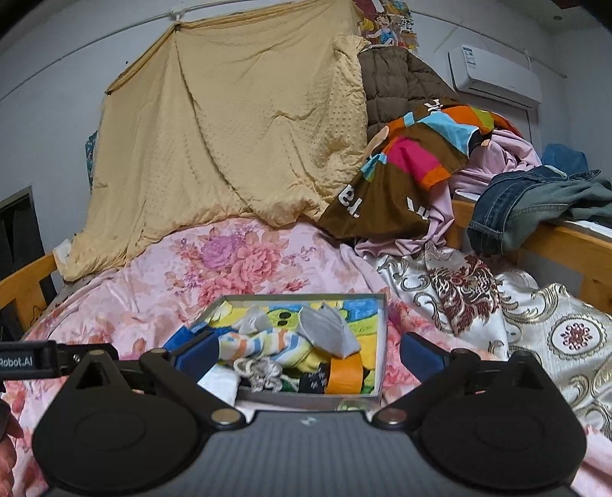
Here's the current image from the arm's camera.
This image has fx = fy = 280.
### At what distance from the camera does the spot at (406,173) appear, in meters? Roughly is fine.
0.62

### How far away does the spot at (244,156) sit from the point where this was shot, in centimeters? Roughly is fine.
98

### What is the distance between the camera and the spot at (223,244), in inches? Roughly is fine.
32

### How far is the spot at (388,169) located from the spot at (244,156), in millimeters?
572

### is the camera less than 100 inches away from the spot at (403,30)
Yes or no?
Yes.

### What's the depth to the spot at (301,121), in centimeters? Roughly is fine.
102

